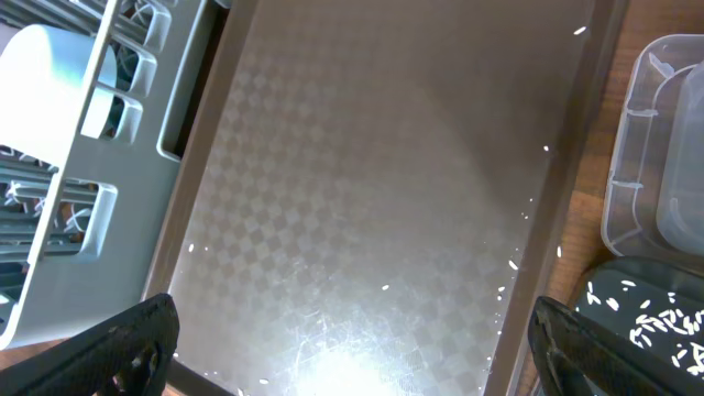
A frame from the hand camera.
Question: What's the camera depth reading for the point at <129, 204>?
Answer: approx. 297 mm

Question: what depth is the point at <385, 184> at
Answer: approx. 269 mm

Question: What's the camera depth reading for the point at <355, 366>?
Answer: approx. 260 mm

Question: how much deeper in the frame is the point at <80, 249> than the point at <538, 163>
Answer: approx. 43 mm

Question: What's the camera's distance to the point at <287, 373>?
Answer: approx. 277 mm

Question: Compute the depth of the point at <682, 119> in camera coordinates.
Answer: approx. 211 mm

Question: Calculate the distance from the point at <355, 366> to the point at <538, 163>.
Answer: approx. 191 mm

